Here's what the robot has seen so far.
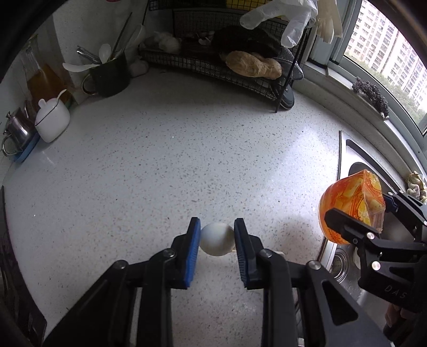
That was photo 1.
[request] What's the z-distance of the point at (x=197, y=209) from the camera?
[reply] Close to 18.1 cm.
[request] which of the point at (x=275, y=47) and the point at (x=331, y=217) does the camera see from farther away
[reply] The point at (x=275, y=47) is the more distant one.
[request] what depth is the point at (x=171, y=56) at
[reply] I'd estimate 28.5 cm.
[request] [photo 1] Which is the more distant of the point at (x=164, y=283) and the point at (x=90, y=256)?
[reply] It's the point at (x=90, y=256).
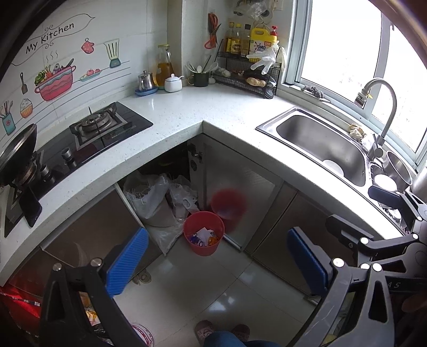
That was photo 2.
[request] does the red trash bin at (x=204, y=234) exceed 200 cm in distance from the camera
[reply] No.
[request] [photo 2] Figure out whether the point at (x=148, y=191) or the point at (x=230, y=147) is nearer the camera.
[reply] The nearer one is the point at (x=230, y=147).
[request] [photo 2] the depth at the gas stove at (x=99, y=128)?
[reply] 46.5 cm from the camera.
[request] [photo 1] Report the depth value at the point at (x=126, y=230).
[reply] Somewhere near 16.2 cm.
